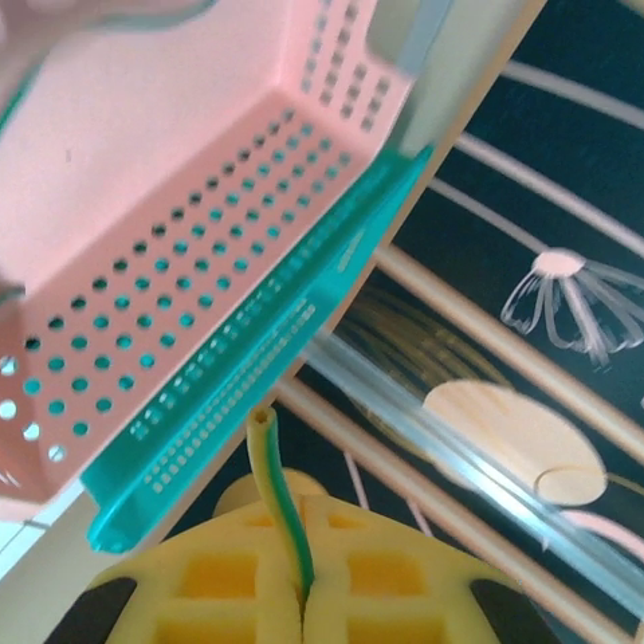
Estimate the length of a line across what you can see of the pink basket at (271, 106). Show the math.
True span ≈ 13.8 cm
Opposite edges: (22, 108), (234, 308)
Apparent span = √((234 - 22)² + (308 - 108)²) = 291 px
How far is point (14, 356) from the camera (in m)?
0.256
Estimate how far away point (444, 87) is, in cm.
41.1
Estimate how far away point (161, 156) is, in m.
0.286
